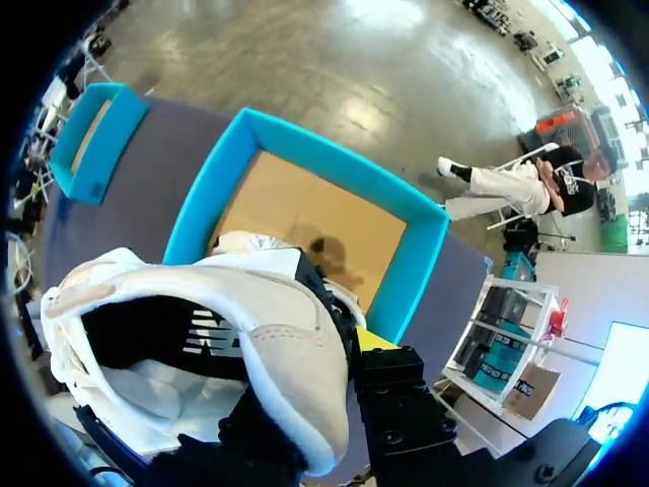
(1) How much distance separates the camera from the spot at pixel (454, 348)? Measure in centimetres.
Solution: 50.1
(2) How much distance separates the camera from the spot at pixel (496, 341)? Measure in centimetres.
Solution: 102.9
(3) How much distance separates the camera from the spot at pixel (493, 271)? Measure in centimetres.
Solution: 150.1
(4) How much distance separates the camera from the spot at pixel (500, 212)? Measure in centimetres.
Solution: 138.3
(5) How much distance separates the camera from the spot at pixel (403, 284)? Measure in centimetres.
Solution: 35.9
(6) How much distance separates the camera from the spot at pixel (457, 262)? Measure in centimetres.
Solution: 49.1
